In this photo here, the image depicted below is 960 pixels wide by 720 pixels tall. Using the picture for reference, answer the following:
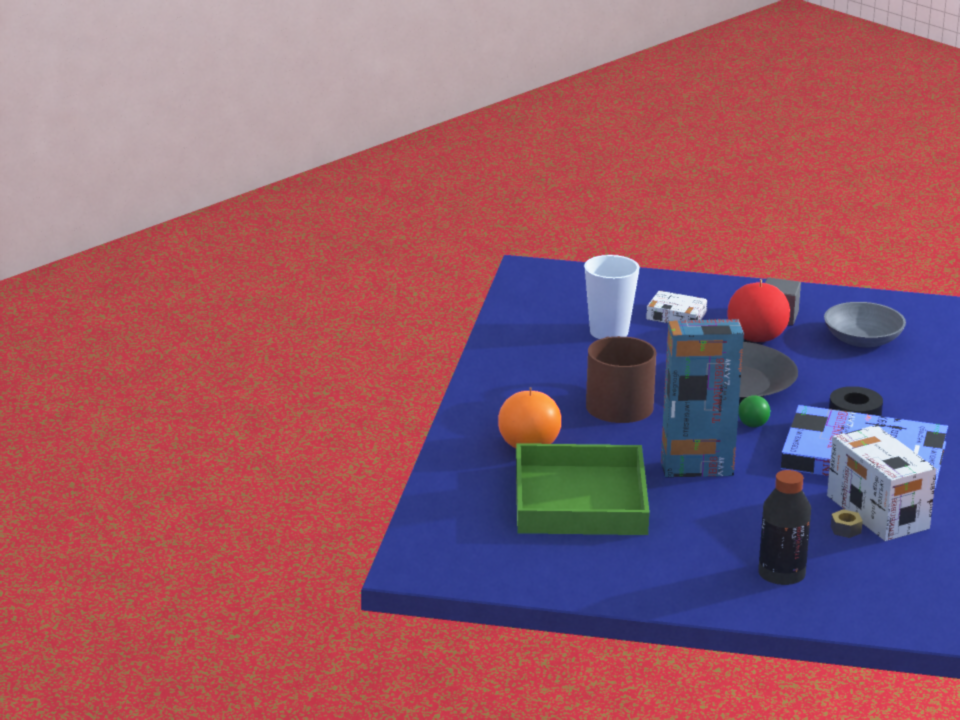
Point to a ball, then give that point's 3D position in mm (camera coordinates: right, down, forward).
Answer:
(754,411), at (339, 64, 3192)

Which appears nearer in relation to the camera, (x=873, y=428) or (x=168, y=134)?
(x=873, y=428)

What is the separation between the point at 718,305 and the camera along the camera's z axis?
3527 mm

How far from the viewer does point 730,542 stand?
2968 mm

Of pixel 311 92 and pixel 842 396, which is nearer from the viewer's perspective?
pixel 842 396

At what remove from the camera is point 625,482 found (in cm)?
308.2

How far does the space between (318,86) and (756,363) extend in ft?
8.99

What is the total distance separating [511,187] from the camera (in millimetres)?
5915

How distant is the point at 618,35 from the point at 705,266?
127.5cm

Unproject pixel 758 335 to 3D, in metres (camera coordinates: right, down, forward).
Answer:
(0.366, -0.032, 3.396)

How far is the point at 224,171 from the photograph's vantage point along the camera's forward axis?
5.79 m

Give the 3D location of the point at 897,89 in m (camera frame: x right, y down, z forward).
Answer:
(1.052, -0.682, 6.513)

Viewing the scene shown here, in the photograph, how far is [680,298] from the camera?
3.50 meters

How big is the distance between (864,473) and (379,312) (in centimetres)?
243.7

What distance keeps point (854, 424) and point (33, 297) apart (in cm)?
259.2

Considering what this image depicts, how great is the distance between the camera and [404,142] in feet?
20.17

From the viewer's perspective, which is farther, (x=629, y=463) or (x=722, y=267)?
(x=722, y=267)

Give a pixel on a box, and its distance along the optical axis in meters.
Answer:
[881,482], 2.957 meters

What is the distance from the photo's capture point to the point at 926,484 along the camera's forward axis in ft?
9.74
